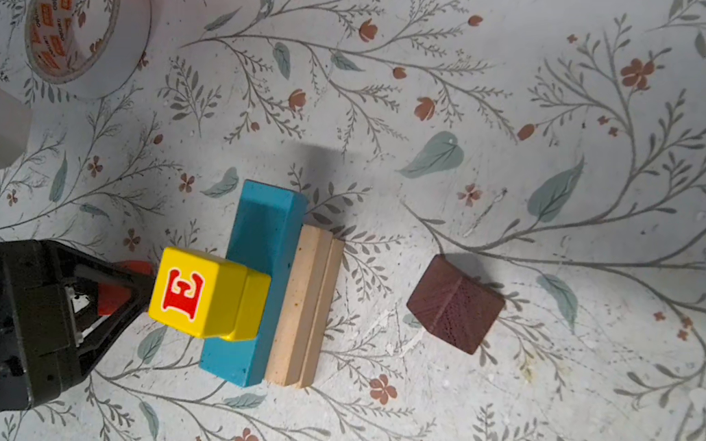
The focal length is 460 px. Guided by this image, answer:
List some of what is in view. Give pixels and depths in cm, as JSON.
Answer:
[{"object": "tape roll", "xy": [86, 22], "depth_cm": 36.0}]

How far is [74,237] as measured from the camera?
0.334 meters

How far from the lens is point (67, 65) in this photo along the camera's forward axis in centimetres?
36.0

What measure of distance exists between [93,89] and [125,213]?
84mm

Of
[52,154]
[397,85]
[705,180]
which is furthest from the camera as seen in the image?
[52,154]

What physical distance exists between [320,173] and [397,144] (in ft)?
0.153

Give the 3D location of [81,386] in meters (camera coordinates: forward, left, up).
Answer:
(0.311, 0.183, -0.106)

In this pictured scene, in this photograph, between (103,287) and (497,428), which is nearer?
(497,428)

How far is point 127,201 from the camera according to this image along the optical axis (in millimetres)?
318

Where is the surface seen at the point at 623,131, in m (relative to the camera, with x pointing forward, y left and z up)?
(0.206, -0.121, 0.037)

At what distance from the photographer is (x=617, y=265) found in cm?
19.7

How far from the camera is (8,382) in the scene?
192 millimetres

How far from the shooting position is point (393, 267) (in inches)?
9.37

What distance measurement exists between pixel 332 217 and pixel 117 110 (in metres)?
0.183

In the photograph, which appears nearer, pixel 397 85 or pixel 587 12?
pixel 587 12

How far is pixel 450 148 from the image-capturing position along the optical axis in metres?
0.236

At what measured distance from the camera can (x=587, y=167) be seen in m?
0.209

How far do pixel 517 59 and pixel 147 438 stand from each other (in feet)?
0.965
